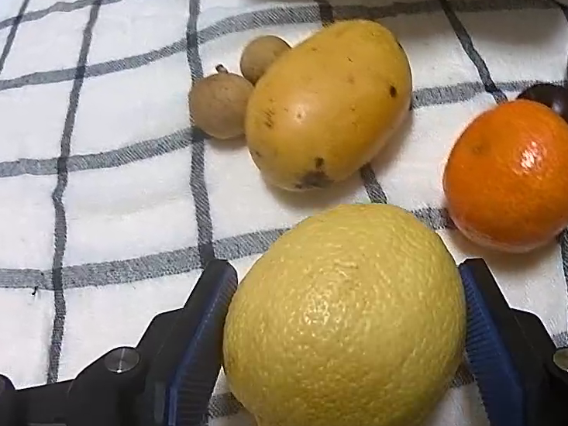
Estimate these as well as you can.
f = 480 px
**If the checked cloth @ <56, 164> swapped spots with whatever lies at the centre of the frame, would the centre item head right or left?**
left

**With only the camera's flash lighting them and equally reflective surfaces, which should I tell someone will look brighter, the mango or the lemon?**
the lemon

**Reading the picture as a north-up map, is the lemon further north than the mango?**
no

**If the gripper traveled in a straight line from the camera to each object, which trip would be shorter, the mango or the lemon?**
the lemon

**Suppose a robot must pull the checked cloth @ <56, 164>, not push it, so it lines up with the image centre. Which side of the checked cloth @ <56, 164> should the gripper hold, right or left?**
right

